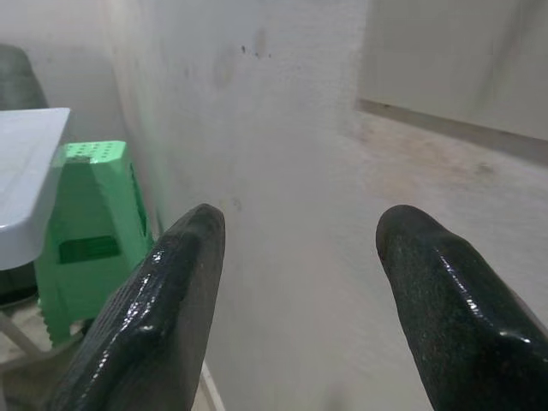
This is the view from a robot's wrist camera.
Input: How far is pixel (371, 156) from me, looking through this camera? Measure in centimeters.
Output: The depth is 21.6 cm.
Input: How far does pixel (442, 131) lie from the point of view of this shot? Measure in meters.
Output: That's 0.169 m.
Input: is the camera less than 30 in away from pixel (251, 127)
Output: yes
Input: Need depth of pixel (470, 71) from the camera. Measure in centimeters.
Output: Estimated at 15.0 cm.
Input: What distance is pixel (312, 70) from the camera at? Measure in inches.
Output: Approximately 10.0 in.
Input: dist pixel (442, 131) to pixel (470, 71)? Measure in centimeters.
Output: Approximately 2.9 cm.
